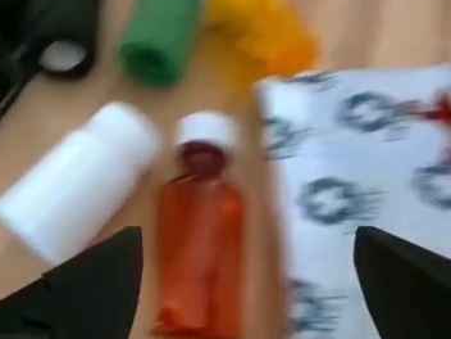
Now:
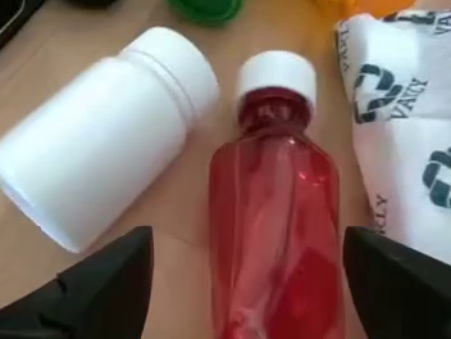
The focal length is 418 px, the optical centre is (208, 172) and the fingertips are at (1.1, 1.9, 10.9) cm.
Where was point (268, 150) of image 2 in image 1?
[196, 189]
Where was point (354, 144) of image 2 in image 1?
[263, 175]
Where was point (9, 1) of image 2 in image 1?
[4, 85]
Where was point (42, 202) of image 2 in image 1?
[36, 233]
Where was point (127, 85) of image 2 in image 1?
[91, 149]
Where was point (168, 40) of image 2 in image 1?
[119, 116]
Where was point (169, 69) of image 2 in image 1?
[121, 136]
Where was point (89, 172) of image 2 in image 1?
[67, 211]
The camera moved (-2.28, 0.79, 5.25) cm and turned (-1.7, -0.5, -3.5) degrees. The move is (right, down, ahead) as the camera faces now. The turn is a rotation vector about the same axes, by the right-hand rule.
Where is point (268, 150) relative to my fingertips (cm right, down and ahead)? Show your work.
Same point in image 1: (196, 189)
Lens distortion: small
Without the rotation = (196, 189) rotated by (1.7, 0.5, 3.5) degrees = (199, 176)
Shift in x = 199 - 268 = -69 px
Pixels from centre = 199 - 208 = -9 px
Depth = (focal length * move right - pixels from centre * move ahead) / shift = (418 * (-2.28) - (-9) * 5.25) / (-69) = (-953.04 - (-47.25)) / (-69) = -905.79 / (-69) = 13.1 cm
Right of the camera = (x - centre x) * depth / focal length = (268 - 208) * 13.1 / 418 = 1.9 cm
Down from the camera = (y - centre y) * depth / focal length = (150 - 172) * 13.1 / 418 = -0.7 cm
Offset = (right, down, depth) - fingertips = (1.9, -0.7, 13.1) - (1.1, 1.9, 10.9) = (0.8, -2.6, 2.2) cm
Between the fingers? no
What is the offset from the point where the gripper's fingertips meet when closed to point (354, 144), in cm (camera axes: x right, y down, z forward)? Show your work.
Same point in image 1: (263, 175)
Lens distortion: small
Without the rotation = (263, 175) rotated by (1.7, 0.5, 3.5) degrees = (267, 166)
Shift in x = 267 - 354 = -87 px
Pixels from centre = 267 - 208 = 59 px
Depth = (focal length * move right - pixels from centre * move ahead) / shift = (418 * (-2.28) - 59 * 5.25) / (-87) = (-953.04 - 309.75) / (-87) = -1262.79 / (-87) = 14.5 cm
Right of the camera = (x - centre x) * depth / focal length = (354 - 208) * 14.5 / 418 = 5.1 cm
Down from the camera = (y - centre y) * depth / focal length = (144 - 172) * 14.5 / 418 = -1.0 cm
Offset = (right, down, depth) - fingertips = (5.1, -1.0, 14.5) - (1.1, 1.9, 10.9) = (4.0, -2.9, 3.6) cm
Between the fingers? no
